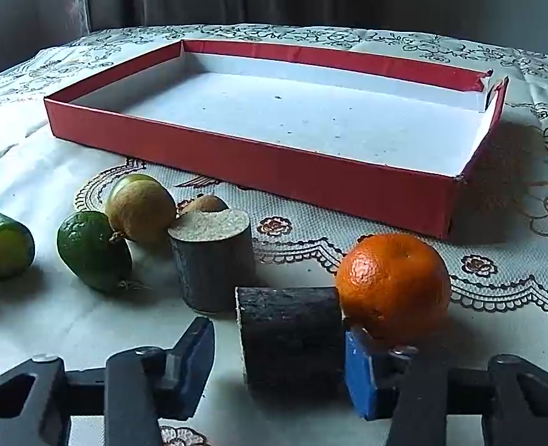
What's the z-distance of the orange at (393,288) from the camera? Use inches. Around 6.1 inches.
What's the z-distance of the surface at (455,28) from the camera? Use inches. Around 43.4 inches.
What's the z-distance of the surface at (422,318) from the camera? Use inches. Around 6.1 inches.
What's the z-distance of the empty red box at (280,126) from the camera? Use inches. Around 13.2 inches.
What's the z-distance of the surface at (504,313) from the camera? Use inches. Around 7.1 inches.
What's the z-distance of the surface at (167,202) from the camera? Use inches. Around 7.8 inches.
